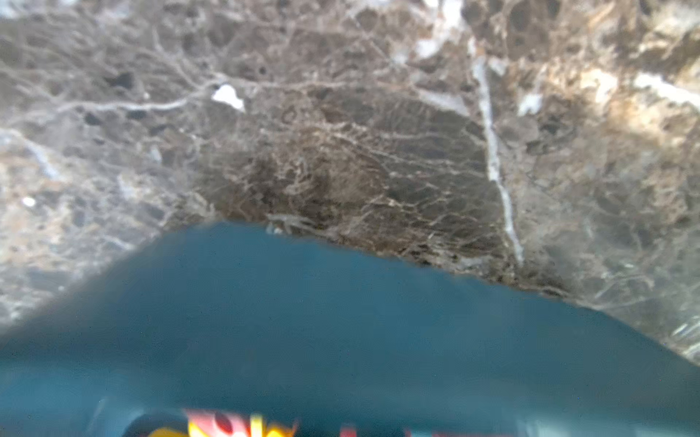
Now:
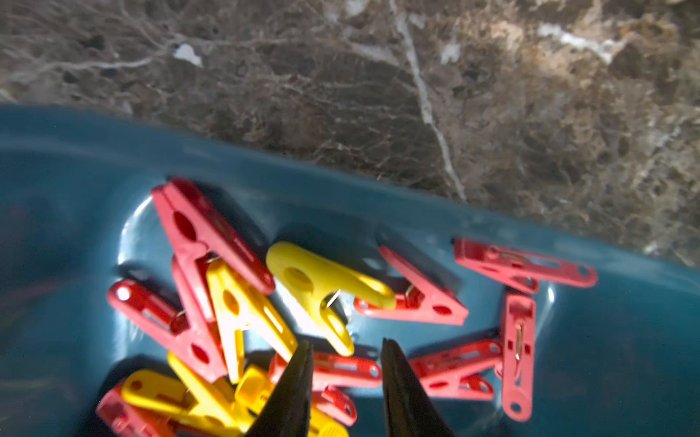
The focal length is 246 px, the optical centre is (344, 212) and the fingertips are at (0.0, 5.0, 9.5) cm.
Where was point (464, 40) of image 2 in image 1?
[548, 89]
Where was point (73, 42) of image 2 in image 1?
[97, 80]
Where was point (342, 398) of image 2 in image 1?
out of view
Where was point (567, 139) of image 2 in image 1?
[645, 201]
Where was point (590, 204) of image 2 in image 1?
[658, 270]
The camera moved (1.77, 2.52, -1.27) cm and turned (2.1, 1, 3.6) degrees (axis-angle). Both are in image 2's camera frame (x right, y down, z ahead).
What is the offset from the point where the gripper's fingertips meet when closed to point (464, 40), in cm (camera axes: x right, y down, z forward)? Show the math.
Same point in image 1: (548, 89)
Lens distortion: small
With the camera's turn undone = (548, 89) rotated by (-2.1, -1, -3.6) degrees = (530, 90)
Disparity in x = 530 - 464 = 66 px
Pixels from centre = 530 - 344 = 186 px
Depth = (focal length * move right - pixels from centre * move ahead) / disparity = (246 * 1.77 - 186 * (-1.27)) / 66 = (435.42 - (-236.22)) / 66 = 671.64 / 66 = 10.2 cm
Right of the camera ≈ 5.0 cm
Down from the camera ≈ -6.7 cm
Offset = (right, down, depth) - fingertips = (5.0, -6.7, 10.2) - (0.0, 5.0, 9.5) = (5.0, -11.7, 0.7) cm
Would closing now pinch that exact spot? no
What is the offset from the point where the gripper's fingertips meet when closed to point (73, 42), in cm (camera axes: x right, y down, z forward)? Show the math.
Same point in image 1: (97, 80)
Lens distortion: small
With the camera's turn undone = (97, 80) rotated by (-2.1, -1, -3.6) degrees = (85, 105)
Disparity in y = 105 - 42 = 63 px
Pixels from centre = 105 - 212 = -107 px
Depth = (focal length * move down - pixels from centre * move ahead) / disparity = (246 * 2.52 - (-107) * (-1.27)) / 63 = (619.92 - 135.89) / 63 = 484.03 / 63 = 7.7 cm
Right of the camera ≈ -8.5 cm
Down from the camera ≈ -5.0 cm
Offset = (right, down, depth) - fingertips = (-8.5, -5.0, 7.7) - (0.0, 5.0, 9.5) = (-8.5, -10.0, -1.8) cm
Would closing now pinch that exact spot? no
